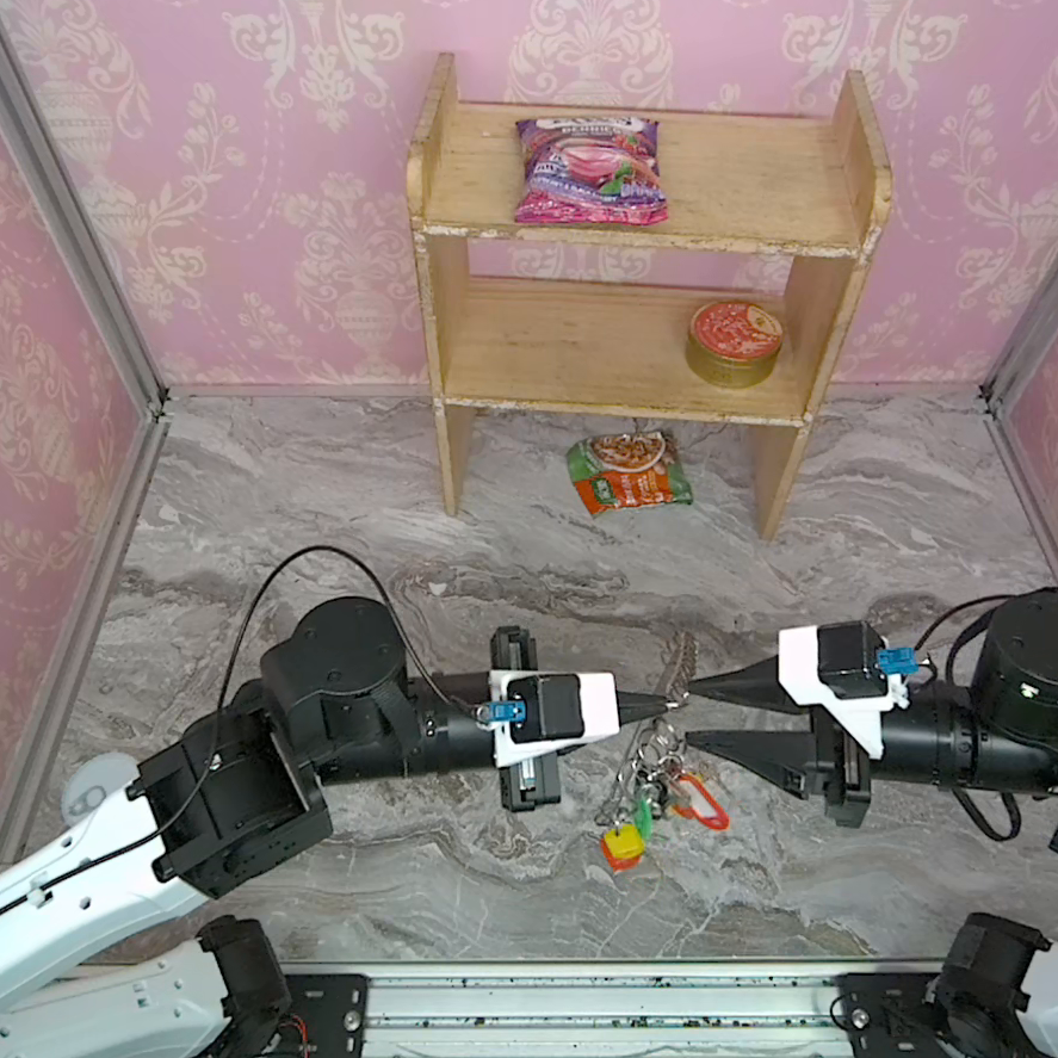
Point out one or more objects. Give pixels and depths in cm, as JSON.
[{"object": "green orange snack packet", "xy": [613, 471], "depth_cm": 112.2}, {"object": "pink snack packet", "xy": [575, 171], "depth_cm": 76.9}, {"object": "round red gold tin", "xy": [730, 345], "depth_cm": 93.0}, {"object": "wooden two-tier shelf", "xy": [809, 185], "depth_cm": 80.6}]
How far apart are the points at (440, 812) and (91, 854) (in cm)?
46.3
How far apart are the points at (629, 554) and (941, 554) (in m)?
0.377
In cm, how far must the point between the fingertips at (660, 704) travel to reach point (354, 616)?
20.1
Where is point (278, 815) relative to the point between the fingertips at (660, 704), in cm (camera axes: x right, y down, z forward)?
-20.9, 3.6, -8.3
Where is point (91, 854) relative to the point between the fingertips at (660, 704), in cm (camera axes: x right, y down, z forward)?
-29.9, 5.1, -9.4
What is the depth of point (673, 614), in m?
1.010
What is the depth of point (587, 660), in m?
0.987
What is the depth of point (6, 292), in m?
0.952
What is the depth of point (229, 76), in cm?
93.6
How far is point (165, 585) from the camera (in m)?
1.035
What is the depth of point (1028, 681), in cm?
42.6
